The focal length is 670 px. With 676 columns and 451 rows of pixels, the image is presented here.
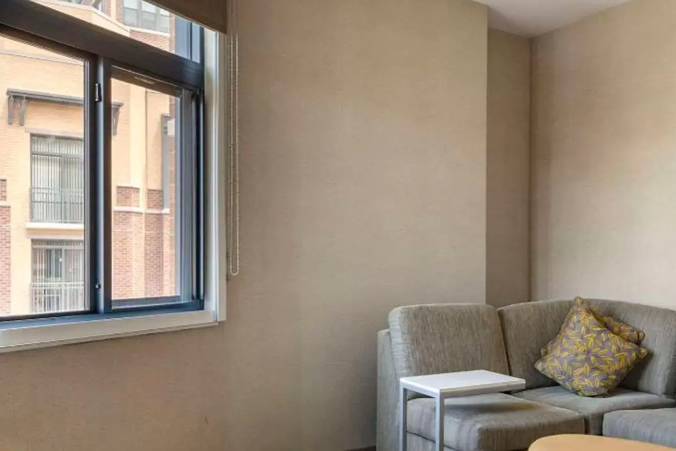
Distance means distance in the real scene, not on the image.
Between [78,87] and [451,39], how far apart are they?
2.31 metres

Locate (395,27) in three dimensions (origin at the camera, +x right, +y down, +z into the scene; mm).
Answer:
(369, -1170, 4116)

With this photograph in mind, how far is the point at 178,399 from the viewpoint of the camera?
3182mm

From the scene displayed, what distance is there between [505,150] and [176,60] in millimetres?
2516

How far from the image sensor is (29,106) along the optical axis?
276 centimetres

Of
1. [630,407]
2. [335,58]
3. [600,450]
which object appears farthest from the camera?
[335,58]

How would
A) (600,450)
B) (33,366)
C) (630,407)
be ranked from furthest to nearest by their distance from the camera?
(630,407) → (33,366) → (600,450)

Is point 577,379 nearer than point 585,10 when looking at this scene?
Yes

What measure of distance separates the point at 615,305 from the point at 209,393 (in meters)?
2.41

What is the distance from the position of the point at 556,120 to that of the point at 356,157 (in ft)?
5.50

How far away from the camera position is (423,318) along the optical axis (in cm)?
356

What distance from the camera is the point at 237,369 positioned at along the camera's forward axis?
3.49 metres

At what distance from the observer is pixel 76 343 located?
274 centimetres

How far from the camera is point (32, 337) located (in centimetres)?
255

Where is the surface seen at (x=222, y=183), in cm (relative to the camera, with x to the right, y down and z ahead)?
(-54, -19, 341)

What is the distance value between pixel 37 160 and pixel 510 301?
3249mm

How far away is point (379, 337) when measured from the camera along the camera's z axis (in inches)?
148

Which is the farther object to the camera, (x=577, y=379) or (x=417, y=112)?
(x=417, y=112)

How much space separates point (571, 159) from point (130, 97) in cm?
289

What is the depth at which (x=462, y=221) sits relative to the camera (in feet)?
14.2

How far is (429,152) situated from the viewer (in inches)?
166

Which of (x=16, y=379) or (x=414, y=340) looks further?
(x=414, y=340)

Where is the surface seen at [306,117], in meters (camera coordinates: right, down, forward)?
(-0.15, -0.58, 3.80)
